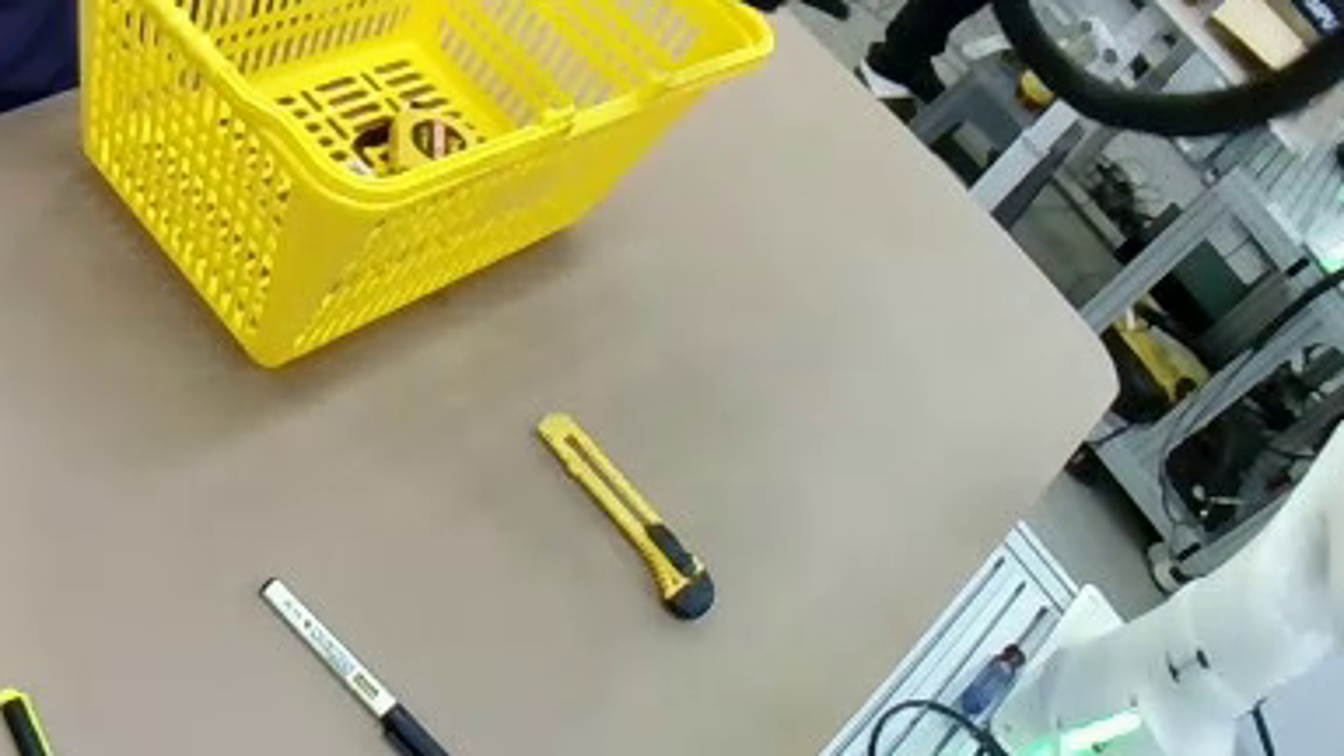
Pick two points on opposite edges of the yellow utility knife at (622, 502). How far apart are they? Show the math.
True size ≈ 14.5 cm
Endpoints: (557, 414), (705, 614)
Size in the image = √((705 − 557)² + (614 − 414)²) = 249 px
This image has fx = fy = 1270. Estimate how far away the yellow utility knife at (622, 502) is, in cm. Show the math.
Depth = focal length × true size ÷ size in the image = 1270 × 14.5 ÷ 249 = 74.0 cm
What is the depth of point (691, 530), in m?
0.75
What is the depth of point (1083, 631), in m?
1.06
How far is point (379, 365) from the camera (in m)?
0.72
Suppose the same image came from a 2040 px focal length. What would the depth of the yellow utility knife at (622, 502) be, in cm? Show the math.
Depth = focal length × true size ÷ size in the image = 2040 × 14.5 ÷ 249 = 118.8 cm
